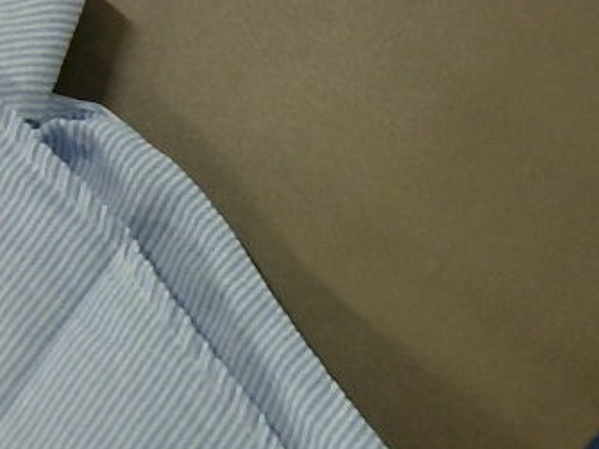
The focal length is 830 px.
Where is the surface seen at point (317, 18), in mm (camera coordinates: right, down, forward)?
(5, -57, 230)

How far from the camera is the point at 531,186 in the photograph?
199 mm

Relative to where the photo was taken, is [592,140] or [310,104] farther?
[310,104]

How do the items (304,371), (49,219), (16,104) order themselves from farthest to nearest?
(16,104) > (49,219) > (304,371)

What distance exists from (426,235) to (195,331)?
2.38 inches

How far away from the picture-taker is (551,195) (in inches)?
7.75

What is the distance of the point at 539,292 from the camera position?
0.19 meters

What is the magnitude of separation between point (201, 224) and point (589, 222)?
95 millimetres

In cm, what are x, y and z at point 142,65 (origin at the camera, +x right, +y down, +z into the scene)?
(-4.5, -4.6, 24.4)

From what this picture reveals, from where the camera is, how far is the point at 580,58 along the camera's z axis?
0.20m

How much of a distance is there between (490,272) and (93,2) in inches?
5.73

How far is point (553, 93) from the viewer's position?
0.20m

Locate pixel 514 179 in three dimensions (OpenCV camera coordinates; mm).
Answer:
(53, -11, 201)

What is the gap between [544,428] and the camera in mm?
183

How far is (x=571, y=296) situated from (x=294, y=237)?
71 millimetres

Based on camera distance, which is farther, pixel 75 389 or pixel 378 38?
pixel 378 38

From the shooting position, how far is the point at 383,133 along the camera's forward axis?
0.706 feet

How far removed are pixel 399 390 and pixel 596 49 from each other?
98 millimetres

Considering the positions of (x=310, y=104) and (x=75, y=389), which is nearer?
(x=75, y=389)

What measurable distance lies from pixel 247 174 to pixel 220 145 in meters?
0.01

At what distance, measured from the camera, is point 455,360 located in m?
0.19

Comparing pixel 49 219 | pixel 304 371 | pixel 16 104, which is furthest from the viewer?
pixel 16 104

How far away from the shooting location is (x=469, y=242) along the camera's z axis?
0.20 m
